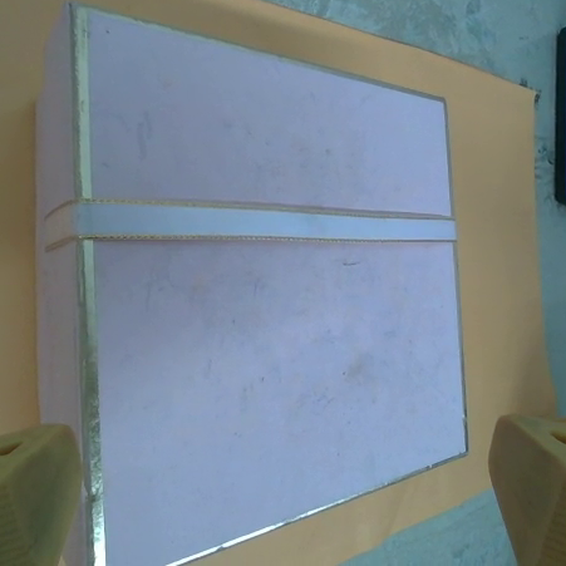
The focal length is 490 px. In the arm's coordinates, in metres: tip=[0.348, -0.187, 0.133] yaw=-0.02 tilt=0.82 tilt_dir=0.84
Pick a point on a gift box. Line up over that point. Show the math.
Gift box: at (251, 334)
Going straight down, the gripper lands at: (180, 406)
Offset right in the picture ≈ 0.022 m
Offset up in the picture ≈ 0.019 m
Picture right, in the arm's axes = (cos(yaw), sin(yaw)) = (cos(-0.02), sin(-0.02)) = (1.000, -0.020)
Picture up, in the arm's axes = (-sin(yaw), cos(yaw)) = (0.020, 1.000)
Move = offset right * picture right + offset up * picture up = 0.022 * (1.000, -0.020) + 0.019 * (0.020, 1.000) = (0.022, 0.019) m
Target = tip + move = (0.348, -0.187) + (0.022, 0.019) = (0.370, -0.168) m
Distance to move = sqrt(0.022^2 + 0.019^2) = 0.029 m
Lined up before the move (within 0.02 m)? 0.029 >= 0.02, so no
